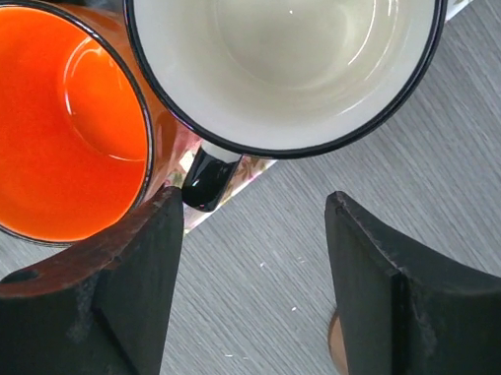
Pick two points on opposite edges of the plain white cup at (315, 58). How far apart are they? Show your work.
Actual size ~ 8.2 cm
Edge pixels: (137, 58), (431, 58)
Apparent size = 431 - 137 = 294 px
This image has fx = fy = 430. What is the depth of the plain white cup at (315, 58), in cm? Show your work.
Distance from the camera = focal length * actual size / apparent size = 430 * 8.2 / 294 = 12.0 cm
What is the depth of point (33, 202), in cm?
17.1
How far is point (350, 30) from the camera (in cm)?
12.8
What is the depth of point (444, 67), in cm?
20.8
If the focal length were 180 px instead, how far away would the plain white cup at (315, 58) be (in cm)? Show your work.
Distance from the camera = focal length * actual size / apparent size = 180 * 8.2 / 294 = 5.0 cm
